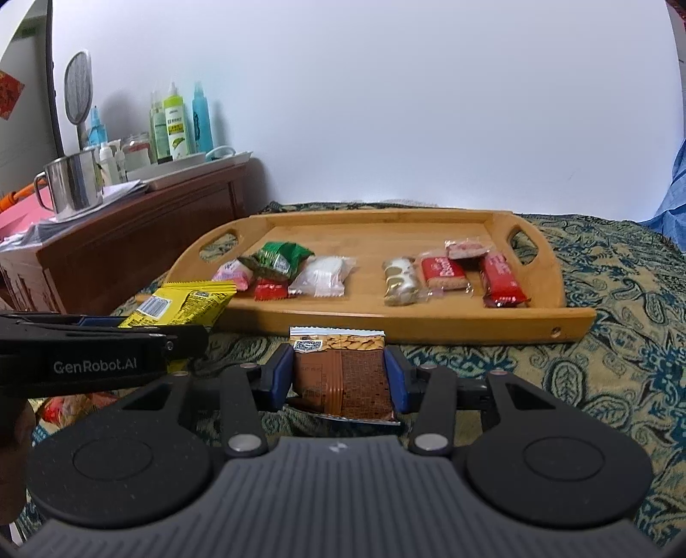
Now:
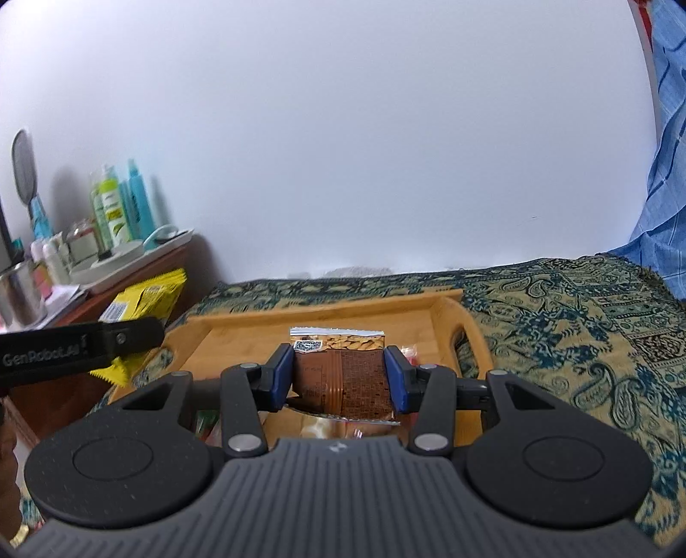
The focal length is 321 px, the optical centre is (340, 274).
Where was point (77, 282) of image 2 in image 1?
[137, 178]
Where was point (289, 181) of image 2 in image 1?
[353, 113]
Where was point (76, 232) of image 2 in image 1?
[132, 144]
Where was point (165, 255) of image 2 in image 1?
[224, 168]
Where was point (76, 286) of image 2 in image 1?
[135, 182]
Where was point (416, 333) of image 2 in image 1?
[474, 235]
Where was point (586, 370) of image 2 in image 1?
[620, 279]
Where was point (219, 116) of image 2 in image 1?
[291, 50]
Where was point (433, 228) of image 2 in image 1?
[481, 171]
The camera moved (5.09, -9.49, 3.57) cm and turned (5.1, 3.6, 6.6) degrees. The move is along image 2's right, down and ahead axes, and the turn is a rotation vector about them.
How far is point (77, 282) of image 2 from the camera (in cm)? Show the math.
In image 1: (137, 178)
Lens distortion: too large to triangulate
Estimated depth ≈ 41.1 cm
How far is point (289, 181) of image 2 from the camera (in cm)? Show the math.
In image 1: (353, 113)
Lens distortion: too large to triangulate
Estimated depth ≈ 58.4 cm
